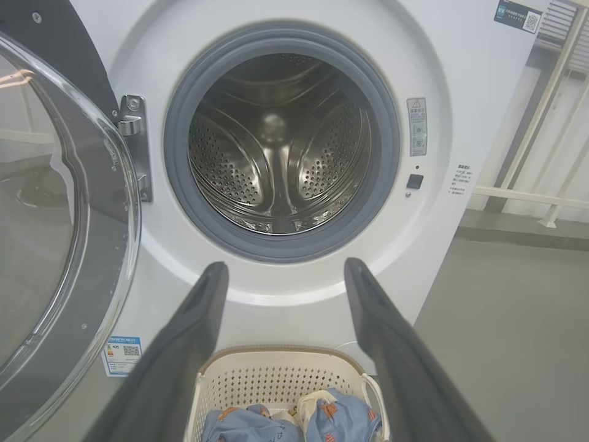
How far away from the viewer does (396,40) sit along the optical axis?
386 mm

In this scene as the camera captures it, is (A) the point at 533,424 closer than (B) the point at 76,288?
No

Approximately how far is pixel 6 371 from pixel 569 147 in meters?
2.066

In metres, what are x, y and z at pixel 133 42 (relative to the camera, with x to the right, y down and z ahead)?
(-0.186, -0.207, 0.351)

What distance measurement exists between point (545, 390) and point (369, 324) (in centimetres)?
95.2

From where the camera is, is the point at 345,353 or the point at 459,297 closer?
the point at 345,353

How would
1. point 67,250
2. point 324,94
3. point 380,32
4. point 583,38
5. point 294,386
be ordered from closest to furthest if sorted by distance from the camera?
point 67,250
point 380,32
point 294,386
point 324,94
point 583,38

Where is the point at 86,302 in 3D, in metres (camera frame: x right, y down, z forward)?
(-0.221, 0.087, 0.312)

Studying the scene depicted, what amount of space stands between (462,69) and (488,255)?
1225mm

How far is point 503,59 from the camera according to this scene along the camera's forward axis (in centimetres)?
39.5

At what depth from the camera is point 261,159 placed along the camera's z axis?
79.0 centimetres

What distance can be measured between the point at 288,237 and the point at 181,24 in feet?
1.086

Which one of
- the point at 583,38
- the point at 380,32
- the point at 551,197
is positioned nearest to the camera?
the point at 380,32

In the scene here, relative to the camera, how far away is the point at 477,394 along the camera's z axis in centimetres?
66.7

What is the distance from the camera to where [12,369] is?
0.252 m

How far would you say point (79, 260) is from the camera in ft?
0.997

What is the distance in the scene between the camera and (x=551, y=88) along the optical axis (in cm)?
131.6

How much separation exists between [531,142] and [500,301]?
0.893 m

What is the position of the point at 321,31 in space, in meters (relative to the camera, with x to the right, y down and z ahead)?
(0.034, -0.232, 0.377)

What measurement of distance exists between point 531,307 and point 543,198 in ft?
2.703

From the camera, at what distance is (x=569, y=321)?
0.977m

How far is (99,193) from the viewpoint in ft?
0.969
